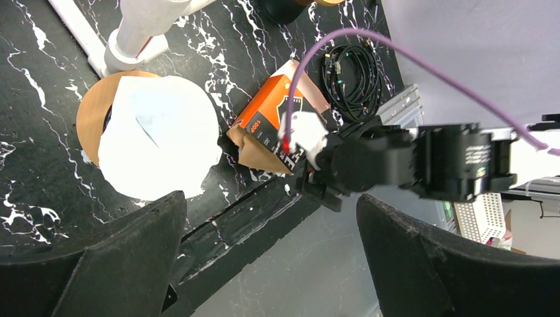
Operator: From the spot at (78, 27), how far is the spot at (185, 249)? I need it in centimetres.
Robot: 36
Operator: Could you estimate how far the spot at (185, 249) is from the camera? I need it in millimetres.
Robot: 489
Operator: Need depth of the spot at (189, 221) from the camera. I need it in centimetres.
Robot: 49
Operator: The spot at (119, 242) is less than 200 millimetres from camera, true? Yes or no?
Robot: Yes.
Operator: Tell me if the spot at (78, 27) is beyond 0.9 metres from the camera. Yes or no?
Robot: No.
